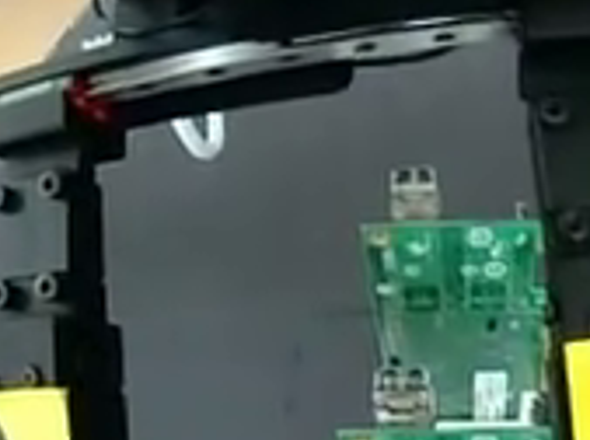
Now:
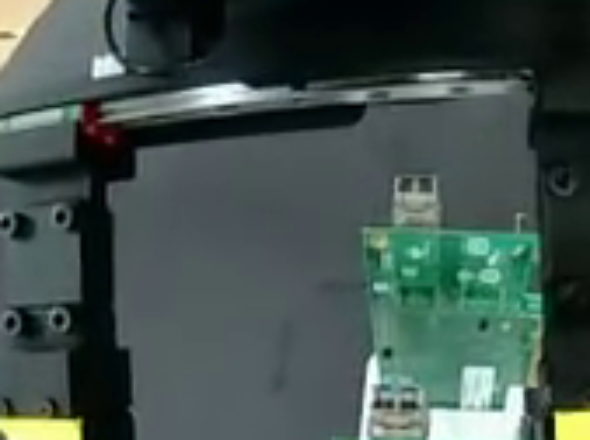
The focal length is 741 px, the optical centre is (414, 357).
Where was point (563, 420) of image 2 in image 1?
[574, 355]
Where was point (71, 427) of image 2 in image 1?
[56, 396]
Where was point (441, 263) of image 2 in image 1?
[444, 259]
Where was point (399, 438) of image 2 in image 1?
[406, 424]
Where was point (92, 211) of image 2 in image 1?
[80, 182]
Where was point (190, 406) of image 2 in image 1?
[198, 436]
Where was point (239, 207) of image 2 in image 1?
[242, 239]
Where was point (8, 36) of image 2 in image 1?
hidden
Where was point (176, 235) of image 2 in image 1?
[180, 269]
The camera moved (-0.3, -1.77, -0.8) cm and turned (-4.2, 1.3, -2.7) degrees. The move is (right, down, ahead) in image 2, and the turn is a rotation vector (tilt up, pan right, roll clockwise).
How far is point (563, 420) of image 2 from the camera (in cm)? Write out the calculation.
In image 1: (574, 355)
Lens distortion: small
Corrected for the turn = (574, 355) rotated by (4.2, -1.3, 2.7) degrees = (558, 308)
Disparity in y = 308 - 420 = -112 px
Pixels from centre = 308 - 357 = -49 px
Depth = (focal length · move down - pixels from centre · move ahead) / disparity = (741 · (-1.77) - (-49) · (-0.8)) / (-112) = (-1311.57 - 39.2) / (-112) = -1350.77 / (-112) = 12.1 cm
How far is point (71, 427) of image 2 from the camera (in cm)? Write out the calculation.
In image 1: (56, 396)
Lens distortion: too large to triangulate
Estimated depth ≈ 13.2 cm
